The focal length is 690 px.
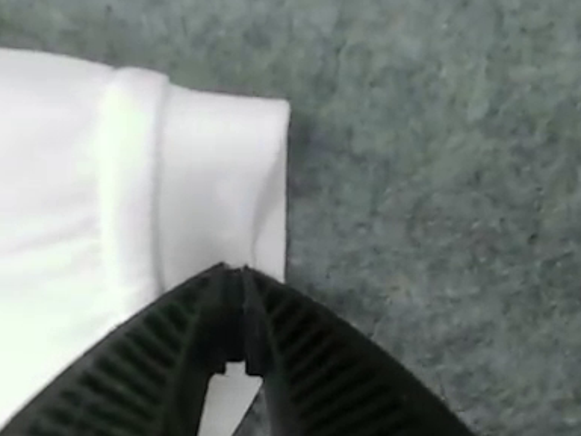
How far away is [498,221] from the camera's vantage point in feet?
0.383

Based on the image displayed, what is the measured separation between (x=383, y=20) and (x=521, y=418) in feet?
0.259

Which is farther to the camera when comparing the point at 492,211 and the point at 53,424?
the point at 492,211

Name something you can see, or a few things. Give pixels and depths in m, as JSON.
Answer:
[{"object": "folded hem", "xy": [198, 161], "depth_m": 0.109}]

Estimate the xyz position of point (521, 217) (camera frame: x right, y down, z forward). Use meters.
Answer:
(0.039, 0.000, 0.116)

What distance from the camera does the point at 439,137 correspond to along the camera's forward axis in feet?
0.363

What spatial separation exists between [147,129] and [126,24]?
0.63 inches

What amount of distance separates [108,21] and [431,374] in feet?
0.272

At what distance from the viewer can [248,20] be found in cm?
10.3

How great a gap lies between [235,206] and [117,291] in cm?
2.5

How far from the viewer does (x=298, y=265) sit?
0.118 meters

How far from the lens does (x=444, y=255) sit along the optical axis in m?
0.118

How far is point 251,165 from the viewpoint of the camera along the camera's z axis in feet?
0.360

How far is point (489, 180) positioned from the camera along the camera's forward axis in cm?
11.4

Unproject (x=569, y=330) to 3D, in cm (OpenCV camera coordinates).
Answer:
(5.0, 2.0, 12.5)

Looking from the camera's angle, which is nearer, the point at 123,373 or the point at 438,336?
the point at 123,373

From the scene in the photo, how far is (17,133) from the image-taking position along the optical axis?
106mm
